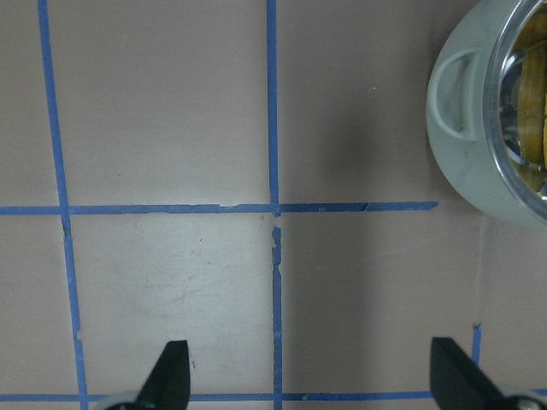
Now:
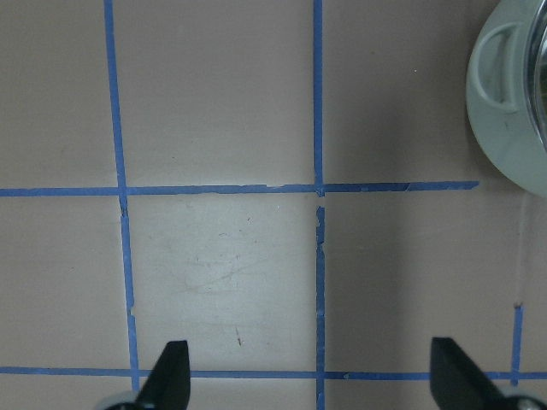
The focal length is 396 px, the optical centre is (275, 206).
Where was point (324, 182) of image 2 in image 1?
[280, 202]
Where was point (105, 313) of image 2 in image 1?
[50, 338]
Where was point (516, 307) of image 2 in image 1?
[475, 326]
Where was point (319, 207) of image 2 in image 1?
[275, 228]
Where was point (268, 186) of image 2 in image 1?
[222, 206]
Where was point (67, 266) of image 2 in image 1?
[6, 289]
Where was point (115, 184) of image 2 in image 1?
[56, 203]
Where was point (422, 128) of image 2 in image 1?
[382, 147]
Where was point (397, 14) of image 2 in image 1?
[356, 26]
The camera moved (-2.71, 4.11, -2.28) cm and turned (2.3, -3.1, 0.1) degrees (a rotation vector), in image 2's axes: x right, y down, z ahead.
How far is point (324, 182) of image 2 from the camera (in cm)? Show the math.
Same point in image 1: (280, 202)
Lens distortion: small
Without the rotation = (280, 202) rotated by (-2.3, 3.1, -0.1) degrees = (301, 218)
Parallax in y = 218 - 182 = 36 px
Pixels from centre = 218 - 206 = 12 px
Depth = (focal length × move down - pixels from centre × move ahead) / parallax = (396 × 4.11 - 12 × (-2.28)) / 36 = (1627.56 - (-27.36)) / 36 = 1654.92 / 36 = 46.0 cm
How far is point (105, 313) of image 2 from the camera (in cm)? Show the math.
Same point in image 1: (50, 338)
Lens distortion: small
Without the rotation = (50, 338) rotated by (-2.3, 3.1, -0.1) degrees = (75, 352)
Parallax in y = 352 - 313 = 39 px
Pixels from centre = 352 - 206 = 146 px
Depth = (focal length × move down - pixels from centre × move ahead) / parallax = (396 × 4.11 - 146 × (-2.28)) / 39 = (1627.56 - (-332.88)) / 39 = 1960.44 / 39 = 50.3 cm
